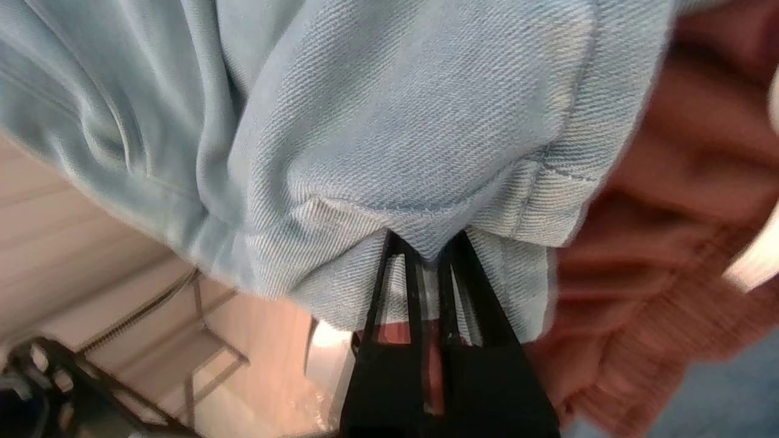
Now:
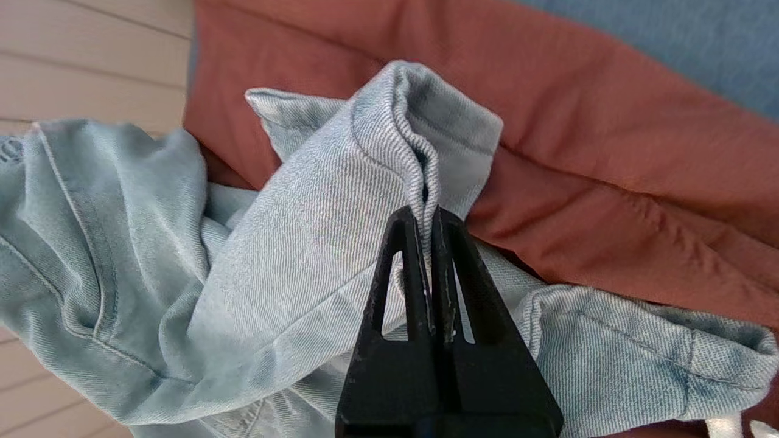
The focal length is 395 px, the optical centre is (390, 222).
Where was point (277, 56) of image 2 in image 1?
out of view
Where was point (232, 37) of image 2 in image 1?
out of view
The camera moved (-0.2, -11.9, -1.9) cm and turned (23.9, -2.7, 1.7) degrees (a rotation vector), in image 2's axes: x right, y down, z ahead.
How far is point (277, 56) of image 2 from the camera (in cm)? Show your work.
Same point in image 1: out of view, so can't triangulate
Estimated depth ≈ 24.0 cm
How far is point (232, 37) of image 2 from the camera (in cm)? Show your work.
Same point in image 1: out of view, so can't triangulate
Estimated depth ≈ 25.3 cm
